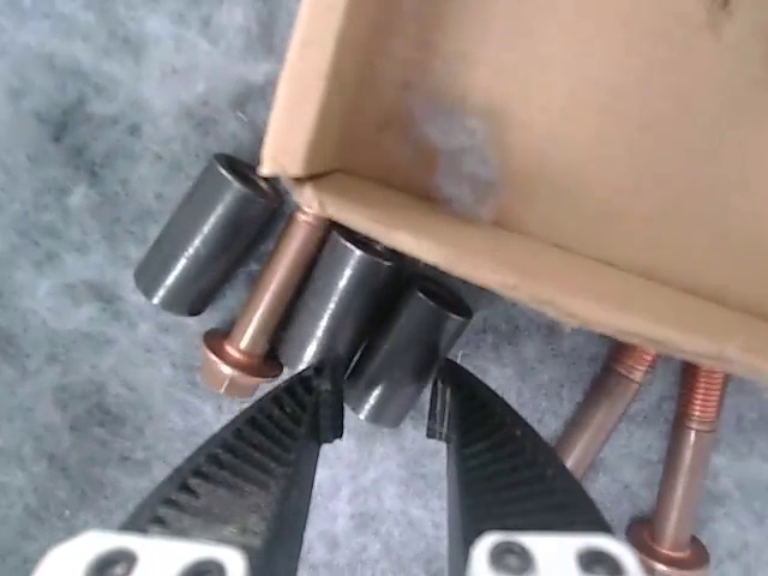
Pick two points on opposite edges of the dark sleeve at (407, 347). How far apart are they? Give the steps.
Actual size: about 4.0 cm
Edges: (360, 418), (448, 288)
Apparent size = sqrt((448 - 360)^2 + (418 - 288)^2) = 157 px
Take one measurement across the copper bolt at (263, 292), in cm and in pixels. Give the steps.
Actual size: about 4.4 cm
Edges: (229, 395), (285, 226)
Apparent size = sqrt((285 - 229)^2 + (395 - 226)^2) = 178 px
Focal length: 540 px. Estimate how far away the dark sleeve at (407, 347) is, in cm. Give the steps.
Depth = focal length * actual size / apparent size = 540 * 4.0 / 157 = 13.8 cm
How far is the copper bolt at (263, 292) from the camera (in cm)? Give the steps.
Depth = focal length * actual size / apparent size = 540 * 4.4 / 178 = 13.3 cm
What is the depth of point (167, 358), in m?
0.15
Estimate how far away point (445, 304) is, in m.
0.13
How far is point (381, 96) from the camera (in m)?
0.13
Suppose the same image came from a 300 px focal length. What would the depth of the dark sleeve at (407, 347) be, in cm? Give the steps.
Depth = focal length * actual size / apparent size = 300 * 4.0 / 157 = 7.6 cm
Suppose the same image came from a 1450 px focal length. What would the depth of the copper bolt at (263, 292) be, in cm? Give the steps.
Depth = focal length * actual size / apparent size = 1450 * 4.4 / 178 = 35.8 cm
